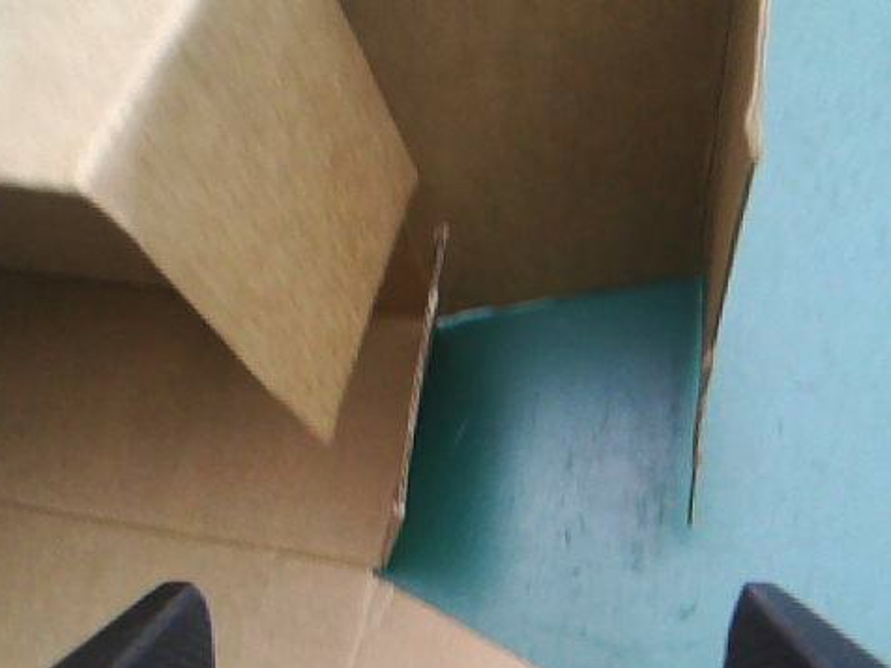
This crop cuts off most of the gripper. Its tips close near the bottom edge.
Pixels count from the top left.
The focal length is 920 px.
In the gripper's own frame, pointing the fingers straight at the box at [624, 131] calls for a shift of 49 millimeters right and 52 millimeters up.
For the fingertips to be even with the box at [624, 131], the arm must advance 184 millimeters.
